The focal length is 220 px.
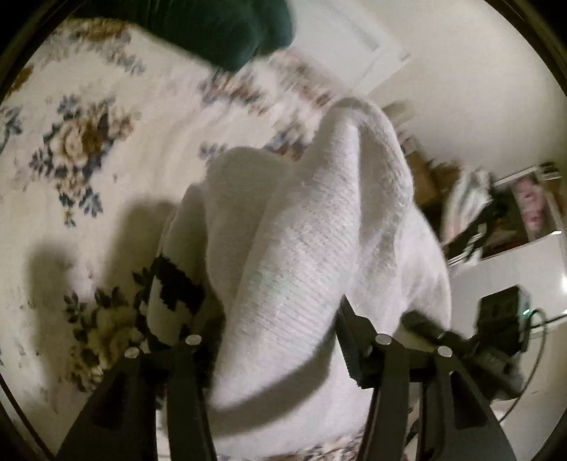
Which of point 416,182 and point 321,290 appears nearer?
point 321,290

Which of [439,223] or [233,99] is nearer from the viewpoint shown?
[233,99]

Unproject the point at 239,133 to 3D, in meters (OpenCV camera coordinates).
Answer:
(-0.098, -0.239, 0.436)

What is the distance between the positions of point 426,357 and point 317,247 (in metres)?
0.069

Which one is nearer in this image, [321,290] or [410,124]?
[321,290]

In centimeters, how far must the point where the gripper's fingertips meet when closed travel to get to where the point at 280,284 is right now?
4.7

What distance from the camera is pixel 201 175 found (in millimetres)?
352

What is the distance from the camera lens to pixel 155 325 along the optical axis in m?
0.178

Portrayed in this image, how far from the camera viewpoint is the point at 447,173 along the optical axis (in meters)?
1.303

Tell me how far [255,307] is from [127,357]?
5.9 cm

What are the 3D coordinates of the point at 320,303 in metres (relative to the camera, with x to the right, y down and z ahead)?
(0.017, 0.028, 0.092)

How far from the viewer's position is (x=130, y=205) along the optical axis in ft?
0.861

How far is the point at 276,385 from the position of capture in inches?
3.36

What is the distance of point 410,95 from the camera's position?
101.4 cm

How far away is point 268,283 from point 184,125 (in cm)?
40.9

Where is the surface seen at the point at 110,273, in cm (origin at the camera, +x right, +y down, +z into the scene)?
(-23.4, 4.5, 22.2)

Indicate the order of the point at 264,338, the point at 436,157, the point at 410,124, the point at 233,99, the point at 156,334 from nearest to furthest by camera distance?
1. the point at 264,338
2. the point at 156,334
3. the point at 233,99
4. the point at 410,124
5. the point at 436,157

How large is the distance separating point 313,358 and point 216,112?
1.638 ft

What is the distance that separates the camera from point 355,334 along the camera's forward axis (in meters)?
0.082

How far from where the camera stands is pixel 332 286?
3.77 inches

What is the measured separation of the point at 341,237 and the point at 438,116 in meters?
1.765

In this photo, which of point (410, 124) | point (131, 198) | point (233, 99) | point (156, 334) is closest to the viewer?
point (156, 334)

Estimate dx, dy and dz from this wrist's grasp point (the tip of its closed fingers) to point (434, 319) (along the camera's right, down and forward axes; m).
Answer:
(0.171, 0.054, 0.058)

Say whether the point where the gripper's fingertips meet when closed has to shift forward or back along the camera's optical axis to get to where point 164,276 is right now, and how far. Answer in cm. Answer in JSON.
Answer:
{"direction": "forward", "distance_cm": 5.9}

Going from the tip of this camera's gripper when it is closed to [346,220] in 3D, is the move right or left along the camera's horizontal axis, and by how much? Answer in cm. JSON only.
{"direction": "right", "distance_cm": 3.0}

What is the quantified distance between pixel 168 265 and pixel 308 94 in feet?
2.688

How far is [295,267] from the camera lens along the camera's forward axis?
89mm
